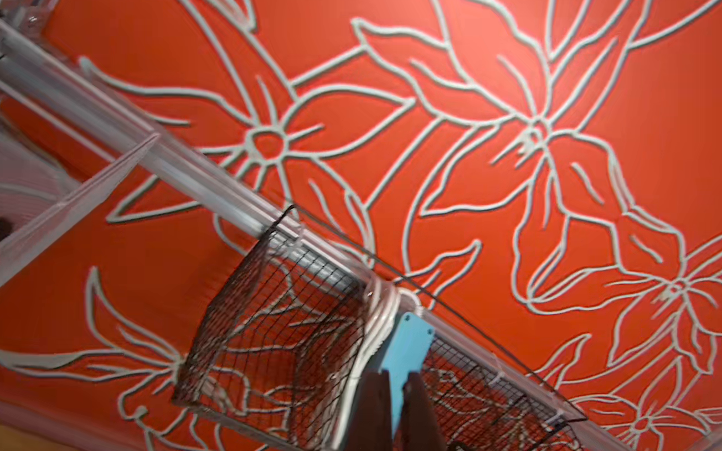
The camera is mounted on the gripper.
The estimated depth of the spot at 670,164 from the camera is 431 mm.
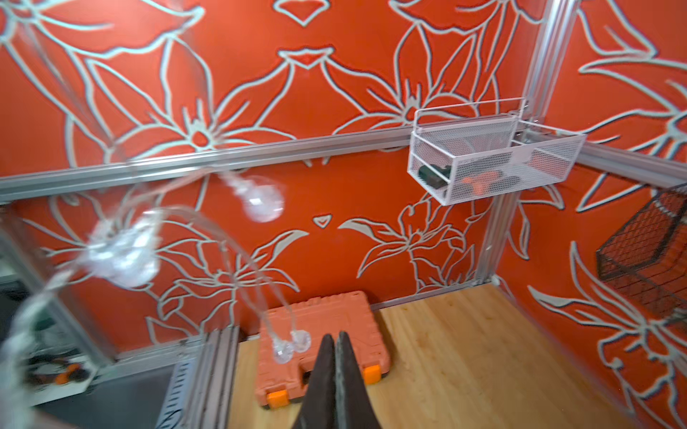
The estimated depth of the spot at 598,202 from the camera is 456 mm.
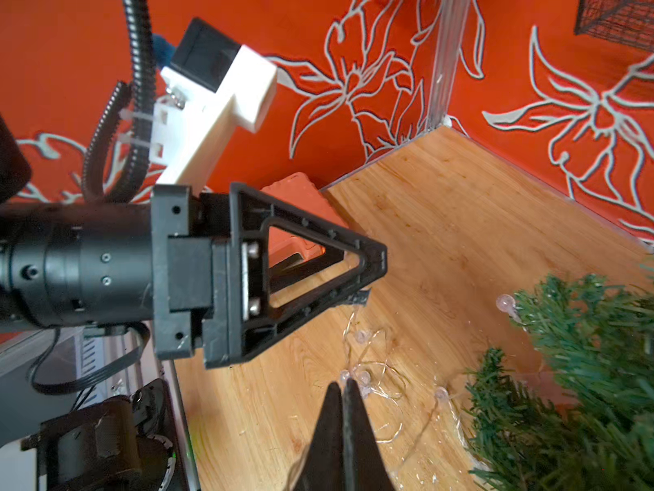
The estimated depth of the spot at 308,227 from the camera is 130 mm.
